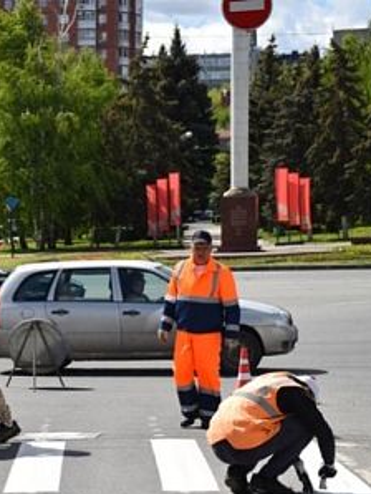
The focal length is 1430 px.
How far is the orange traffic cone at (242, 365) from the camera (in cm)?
1076.6
